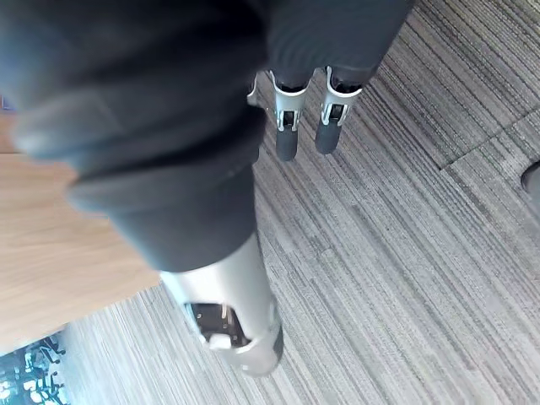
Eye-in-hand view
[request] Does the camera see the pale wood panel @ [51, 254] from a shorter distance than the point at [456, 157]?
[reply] Nope
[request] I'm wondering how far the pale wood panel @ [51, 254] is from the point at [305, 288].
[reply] About 26.6 inches
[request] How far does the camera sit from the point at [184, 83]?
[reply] About 1.6 inches
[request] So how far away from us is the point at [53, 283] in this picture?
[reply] About 23.6 inches
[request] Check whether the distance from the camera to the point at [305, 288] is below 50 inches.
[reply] Yep
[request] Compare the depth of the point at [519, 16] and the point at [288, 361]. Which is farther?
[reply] The point at [288, 361]
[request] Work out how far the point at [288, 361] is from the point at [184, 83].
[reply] About 39.6 inches
